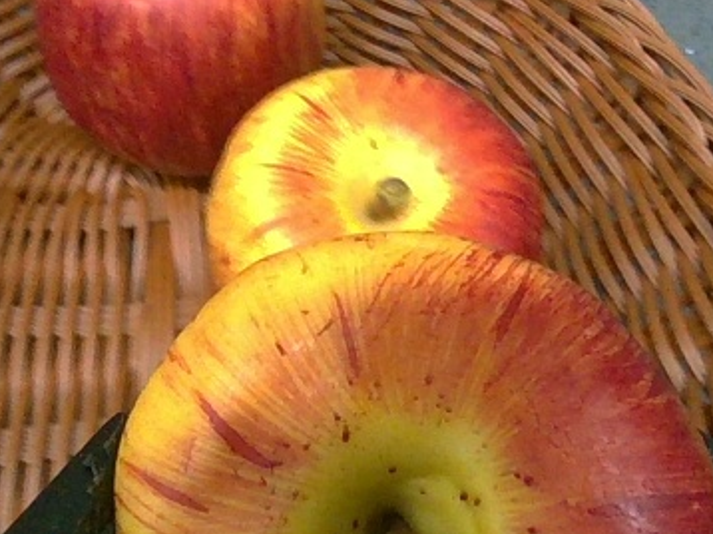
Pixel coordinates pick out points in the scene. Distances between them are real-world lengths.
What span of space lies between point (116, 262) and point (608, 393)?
0.502ft

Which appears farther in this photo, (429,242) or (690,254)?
(690,254)

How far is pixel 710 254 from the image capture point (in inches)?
6.91

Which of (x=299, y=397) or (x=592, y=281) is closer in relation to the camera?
(x=299, y=397)

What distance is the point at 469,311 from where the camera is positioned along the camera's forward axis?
0.08 m

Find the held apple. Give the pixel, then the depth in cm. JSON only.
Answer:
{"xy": [425, 493], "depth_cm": 7.7}

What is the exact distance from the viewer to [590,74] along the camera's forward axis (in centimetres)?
20.7

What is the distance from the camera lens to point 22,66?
22.2 cm

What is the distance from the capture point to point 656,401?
0.249 feet

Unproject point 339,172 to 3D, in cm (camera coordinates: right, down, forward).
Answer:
(-0.3, -1.8, 15.1)

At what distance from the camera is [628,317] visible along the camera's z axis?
19.0 centimetres

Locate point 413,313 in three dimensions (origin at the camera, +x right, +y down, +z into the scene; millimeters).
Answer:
(5, 4, 76)

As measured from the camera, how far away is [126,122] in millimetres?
182

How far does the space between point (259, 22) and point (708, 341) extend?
0.12 meters

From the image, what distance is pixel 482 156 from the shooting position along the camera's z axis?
0.508ft

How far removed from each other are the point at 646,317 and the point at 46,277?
146mm

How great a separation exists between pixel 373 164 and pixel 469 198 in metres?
0.02

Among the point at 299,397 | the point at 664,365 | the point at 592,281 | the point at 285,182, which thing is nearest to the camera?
the point at 299,397
